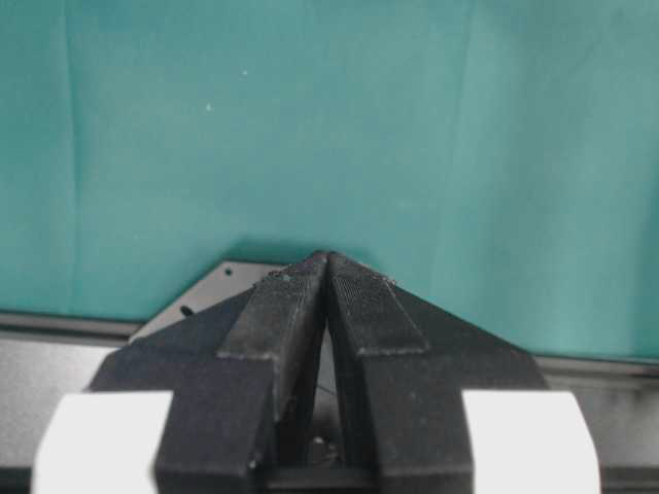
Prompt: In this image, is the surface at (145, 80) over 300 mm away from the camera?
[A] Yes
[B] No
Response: [A] Yes

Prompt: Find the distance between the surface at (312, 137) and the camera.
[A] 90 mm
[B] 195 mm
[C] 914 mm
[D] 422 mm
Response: [D] 422 mm

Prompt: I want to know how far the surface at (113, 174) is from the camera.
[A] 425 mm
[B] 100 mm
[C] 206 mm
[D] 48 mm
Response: [A] 425 mm

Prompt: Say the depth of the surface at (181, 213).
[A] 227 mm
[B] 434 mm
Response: [B] 434 mm

